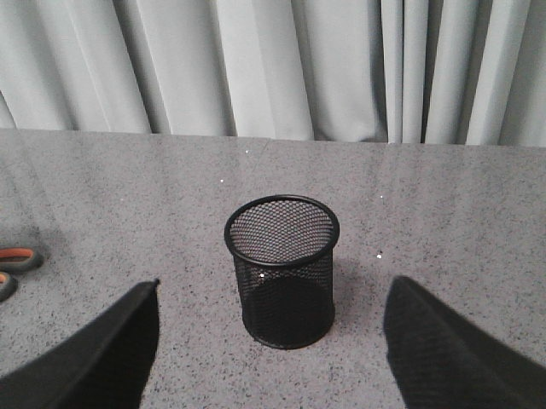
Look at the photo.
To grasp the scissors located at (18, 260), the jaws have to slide left.
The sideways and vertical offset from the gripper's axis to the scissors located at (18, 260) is 10.9 in to the left and 6.2 in down.
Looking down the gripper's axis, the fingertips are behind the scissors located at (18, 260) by 12.3 in.
